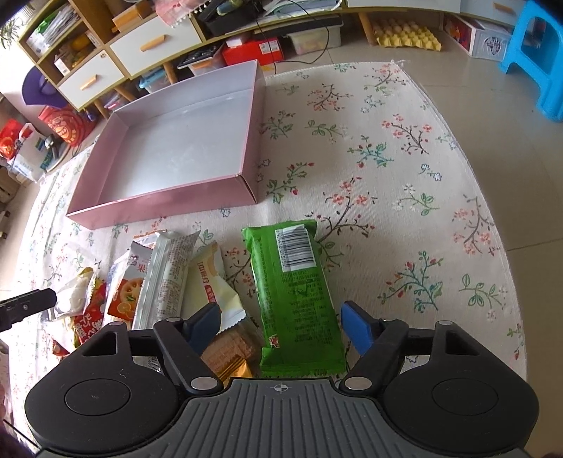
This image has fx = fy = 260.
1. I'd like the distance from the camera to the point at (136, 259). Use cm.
22.1
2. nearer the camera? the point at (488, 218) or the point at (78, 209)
point at (488, 218)
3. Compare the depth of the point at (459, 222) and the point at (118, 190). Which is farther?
point at (118, 190)
